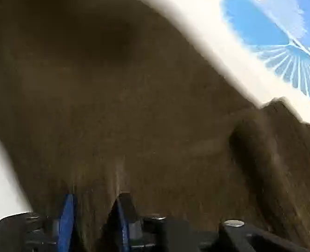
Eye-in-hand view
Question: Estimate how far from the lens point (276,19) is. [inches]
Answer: 24.3 in.

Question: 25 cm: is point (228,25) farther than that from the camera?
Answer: Yes.

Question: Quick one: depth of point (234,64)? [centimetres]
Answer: 44.6 cm.

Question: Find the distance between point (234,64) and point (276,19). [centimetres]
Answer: 24.7 cm.

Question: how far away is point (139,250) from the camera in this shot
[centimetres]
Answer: 9.4 cm.

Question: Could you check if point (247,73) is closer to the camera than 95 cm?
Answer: Yes.

